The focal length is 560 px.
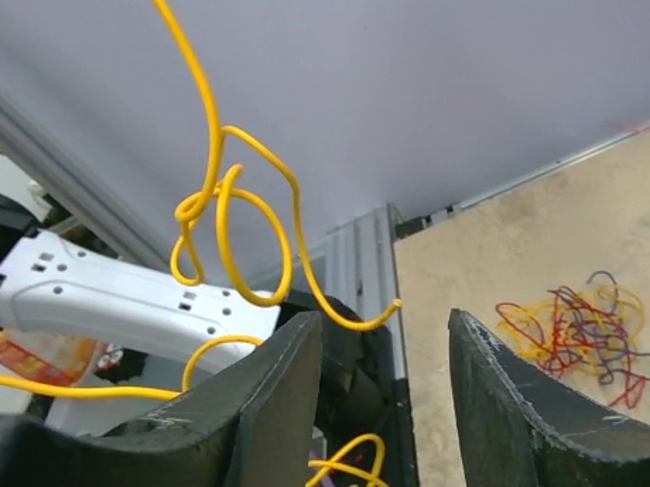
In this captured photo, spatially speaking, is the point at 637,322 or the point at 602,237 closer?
the point at 637,322

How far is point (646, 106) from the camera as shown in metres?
0.605

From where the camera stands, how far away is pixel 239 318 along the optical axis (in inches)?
16.48

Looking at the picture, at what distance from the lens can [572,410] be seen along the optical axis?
0.076 meters

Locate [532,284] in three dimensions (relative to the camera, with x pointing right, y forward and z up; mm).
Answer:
(196, 509, -39)

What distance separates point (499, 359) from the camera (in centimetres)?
10.1

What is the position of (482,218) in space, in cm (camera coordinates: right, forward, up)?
(17.7, 61.0, 2.9)

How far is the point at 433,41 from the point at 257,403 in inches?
21.86

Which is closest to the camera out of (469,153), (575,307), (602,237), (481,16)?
(575,307)

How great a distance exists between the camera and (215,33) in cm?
57.8

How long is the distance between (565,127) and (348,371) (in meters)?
0.410

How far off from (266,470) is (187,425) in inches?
0.65

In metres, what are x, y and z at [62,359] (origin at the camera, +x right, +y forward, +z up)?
(-0.355, 0.792, -0.158)

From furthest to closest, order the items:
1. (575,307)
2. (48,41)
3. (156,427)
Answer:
(48,41) > (575,307) > (156,427)

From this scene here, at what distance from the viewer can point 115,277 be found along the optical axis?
42.1 centimetres

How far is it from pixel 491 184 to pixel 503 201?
79mm

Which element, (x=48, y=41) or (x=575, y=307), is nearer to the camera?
(x=575, y=307)

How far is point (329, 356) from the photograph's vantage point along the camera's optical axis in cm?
41.0

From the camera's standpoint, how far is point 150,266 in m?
0.745

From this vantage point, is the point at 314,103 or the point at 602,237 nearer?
the point at 602,237

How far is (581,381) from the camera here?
418mm

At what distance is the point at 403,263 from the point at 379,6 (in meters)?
0.273

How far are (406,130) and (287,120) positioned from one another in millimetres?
136
